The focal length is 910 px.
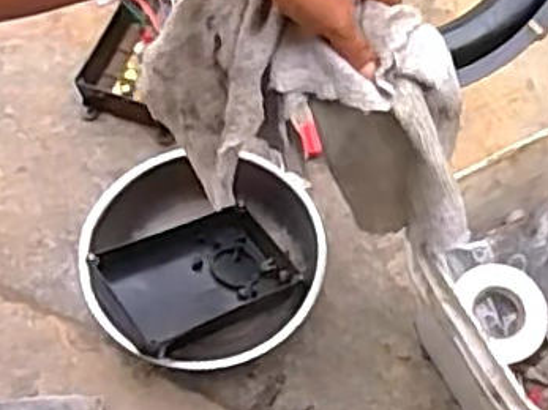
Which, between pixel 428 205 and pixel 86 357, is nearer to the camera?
pixel 428 205

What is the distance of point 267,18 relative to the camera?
54.1 cm

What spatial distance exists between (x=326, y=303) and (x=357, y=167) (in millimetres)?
221

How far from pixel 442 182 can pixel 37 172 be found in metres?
0.450

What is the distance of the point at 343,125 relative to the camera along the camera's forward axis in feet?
1.900

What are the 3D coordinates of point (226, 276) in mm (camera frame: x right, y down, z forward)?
(-40, 63, 797)

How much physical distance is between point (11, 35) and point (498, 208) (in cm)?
52.6

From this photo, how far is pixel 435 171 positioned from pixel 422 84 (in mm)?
55

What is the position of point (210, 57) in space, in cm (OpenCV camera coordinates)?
(-3.8, -9.0, 57.0)

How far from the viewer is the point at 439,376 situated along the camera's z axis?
2.526 ft

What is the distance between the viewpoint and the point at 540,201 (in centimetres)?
74.2

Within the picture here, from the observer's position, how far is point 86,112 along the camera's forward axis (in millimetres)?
909

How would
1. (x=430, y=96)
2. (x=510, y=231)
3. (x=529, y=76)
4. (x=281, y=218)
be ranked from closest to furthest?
1. (x=430, y=96)
2. (x=510, y=231)
3. (x=281, y=218)
4. (x=529, y=76)

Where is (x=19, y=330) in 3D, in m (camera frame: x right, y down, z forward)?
(-0.218, 0.109, 0.814)

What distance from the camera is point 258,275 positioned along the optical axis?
80.1 centimetres

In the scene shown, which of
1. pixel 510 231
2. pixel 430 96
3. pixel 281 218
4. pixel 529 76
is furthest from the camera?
pixel 529 76

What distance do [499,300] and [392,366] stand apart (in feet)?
0.421

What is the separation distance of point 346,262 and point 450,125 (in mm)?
271

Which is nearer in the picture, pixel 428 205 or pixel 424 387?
pixel 428 205

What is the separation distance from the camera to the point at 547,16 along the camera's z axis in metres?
0.573

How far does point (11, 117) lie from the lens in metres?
0.909

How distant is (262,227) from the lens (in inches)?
32.26

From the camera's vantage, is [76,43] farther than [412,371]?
Yes
